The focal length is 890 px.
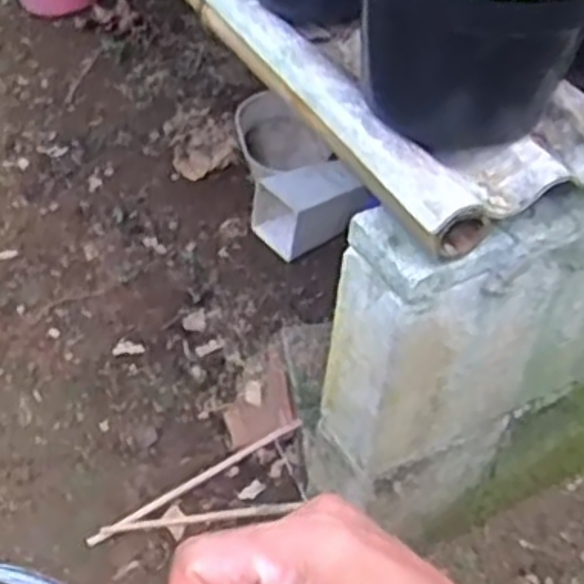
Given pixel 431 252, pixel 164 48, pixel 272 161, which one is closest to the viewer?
pixel 431 252

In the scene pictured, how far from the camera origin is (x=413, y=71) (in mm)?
601

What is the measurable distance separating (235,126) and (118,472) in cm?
59.6

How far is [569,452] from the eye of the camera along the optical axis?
3.035 ft

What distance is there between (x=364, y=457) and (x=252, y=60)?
341 mm

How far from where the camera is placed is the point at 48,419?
3.241 ft

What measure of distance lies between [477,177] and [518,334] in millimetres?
154

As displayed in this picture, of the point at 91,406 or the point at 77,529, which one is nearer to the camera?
the point at 77,529

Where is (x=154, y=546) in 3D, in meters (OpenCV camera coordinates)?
(-0.141, 0.258, 0.901)

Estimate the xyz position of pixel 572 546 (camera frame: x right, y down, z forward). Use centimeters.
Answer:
(27.8, 25.5, 93.2)

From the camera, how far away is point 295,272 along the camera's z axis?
3.800 feet

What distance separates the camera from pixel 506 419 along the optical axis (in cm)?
81.0

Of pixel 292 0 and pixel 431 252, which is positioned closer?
pixel 431 252

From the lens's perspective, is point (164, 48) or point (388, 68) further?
point (164, 48)

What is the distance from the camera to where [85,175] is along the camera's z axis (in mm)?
1293

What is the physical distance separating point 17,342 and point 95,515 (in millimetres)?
266

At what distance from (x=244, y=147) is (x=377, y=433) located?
0.68 metres

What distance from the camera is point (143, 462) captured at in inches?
38.16

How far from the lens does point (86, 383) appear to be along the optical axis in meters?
1.03

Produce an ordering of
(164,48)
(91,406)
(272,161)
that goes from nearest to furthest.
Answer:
(91,406) < (272,161) < (164,48)

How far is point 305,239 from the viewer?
1.14 m

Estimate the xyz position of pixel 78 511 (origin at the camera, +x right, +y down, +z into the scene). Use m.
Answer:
(-0.222, 0.228, 0.916)

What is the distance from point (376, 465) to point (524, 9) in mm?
378
